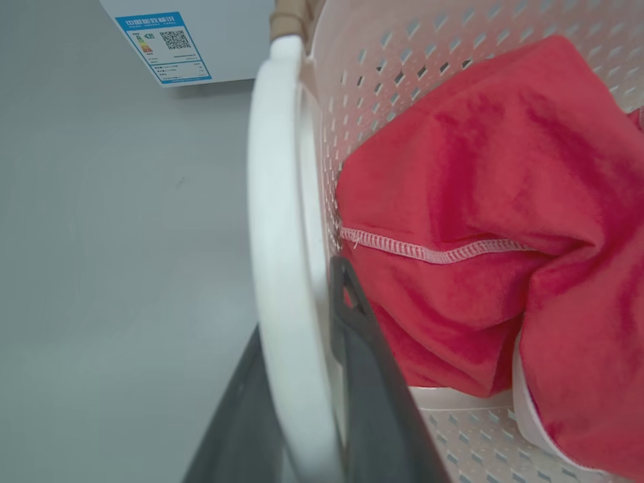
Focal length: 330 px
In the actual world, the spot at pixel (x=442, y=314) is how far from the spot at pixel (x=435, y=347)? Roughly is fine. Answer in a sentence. The direct distance between the spot at pixel (x=442, y=314) and the spot at pixel (x=435, y=347) works out to 2 cm.
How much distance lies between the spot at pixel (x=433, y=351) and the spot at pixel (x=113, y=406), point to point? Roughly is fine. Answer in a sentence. A string stretched from the spot at pixel (x=433, y=351) to the spot at pixel (x=113, y=406) would measure 30 cm.
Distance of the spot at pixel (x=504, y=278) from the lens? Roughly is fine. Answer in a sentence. Seen from the camera, the spot at pixel (x=504, y=278) lies at a depth of 15 cm.
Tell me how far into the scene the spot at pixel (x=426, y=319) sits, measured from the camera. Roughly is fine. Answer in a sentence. Looking through the camera, the spot at pixel (x=426, y=319) is about 16 cm away.
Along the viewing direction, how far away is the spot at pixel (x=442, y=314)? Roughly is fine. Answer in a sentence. The photo places the spot at pixel (x=442, y=314) at a depth of 16 cm.
